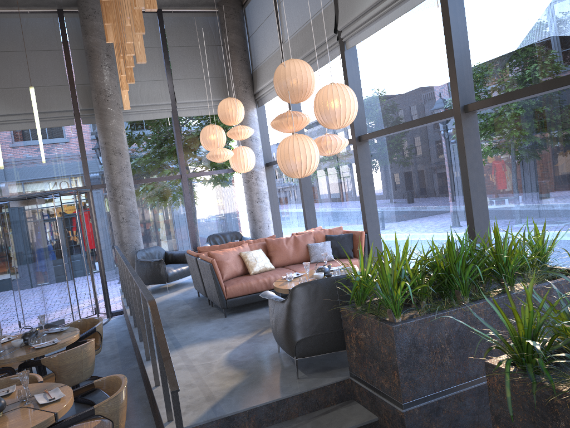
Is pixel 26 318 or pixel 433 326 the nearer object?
pixel 433 326

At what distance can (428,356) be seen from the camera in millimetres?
3176

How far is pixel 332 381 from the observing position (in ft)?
12.2

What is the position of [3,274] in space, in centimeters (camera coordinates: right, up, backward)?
(-489, -105, -857)

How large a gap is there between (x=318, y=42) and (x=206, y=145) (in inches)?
107

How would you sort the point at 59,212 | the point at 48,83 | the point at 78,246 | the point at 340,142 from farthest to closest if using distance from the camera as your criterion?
1. the point at 78,246
2. the point at 48,83
3. the point at 59,212
4. the point at 340,142

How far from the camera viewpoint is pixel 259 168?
33.0 ft

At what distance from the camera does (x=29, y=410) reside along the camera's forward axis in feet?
11.2

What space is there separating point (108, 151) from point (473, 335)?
24.7ft

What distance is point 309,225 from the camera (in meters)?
8.74

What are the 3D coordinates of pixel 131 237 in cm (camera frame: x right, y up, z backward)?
(-286, -44, -916)

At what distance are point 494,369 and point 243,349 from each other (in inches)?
113

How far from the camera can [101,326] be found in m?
5.91

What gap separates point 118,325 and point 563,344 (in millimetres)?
7965

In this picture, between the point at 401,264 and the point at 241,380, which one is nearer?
the point at 401,264

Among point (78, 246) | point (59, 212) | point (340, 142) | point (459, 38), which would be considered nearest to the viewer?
point (459, 38)

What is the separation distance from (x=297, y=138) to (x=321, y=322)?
2.13 meters

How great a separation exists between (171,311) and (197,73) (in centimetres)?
536

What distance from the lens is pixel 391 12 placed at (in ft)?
18.5

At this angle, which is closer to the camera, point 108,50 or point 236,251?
point 236,251

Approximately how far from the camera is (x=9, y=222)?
8729 millimetres

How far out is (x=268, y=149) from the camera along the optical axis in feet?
34.1

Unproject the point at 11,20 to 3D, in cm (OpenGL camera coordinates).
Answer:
(-495, 350, -894)
